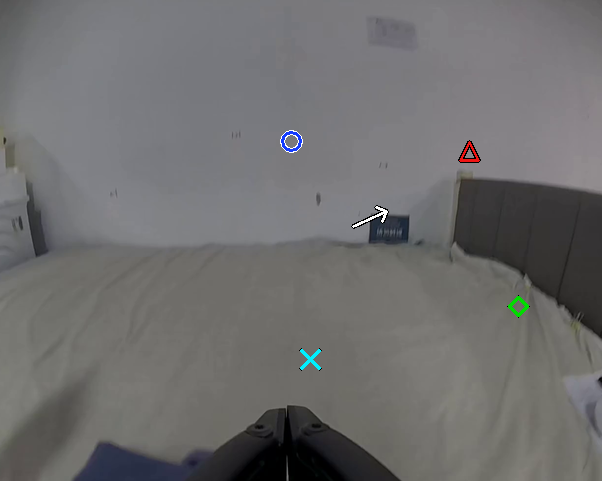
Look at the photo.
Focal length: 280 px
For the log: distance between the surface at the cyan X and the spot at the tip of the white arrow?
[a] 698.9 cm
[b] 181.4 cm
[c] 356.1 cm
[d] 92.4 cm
d

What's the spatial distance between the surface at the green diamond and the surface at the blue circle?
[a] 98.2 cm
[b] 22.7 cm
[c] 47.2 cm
a

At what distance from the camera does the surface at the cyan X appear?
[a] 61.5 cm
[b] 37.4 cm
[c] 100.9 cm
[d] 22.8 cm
b

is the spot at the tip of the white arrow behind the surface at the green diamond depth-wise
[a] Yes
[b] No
a

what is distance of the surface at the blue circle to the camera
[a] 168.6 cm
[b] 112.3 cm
b

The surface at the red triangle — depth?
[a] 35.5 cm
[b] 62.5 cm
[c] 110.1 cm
c

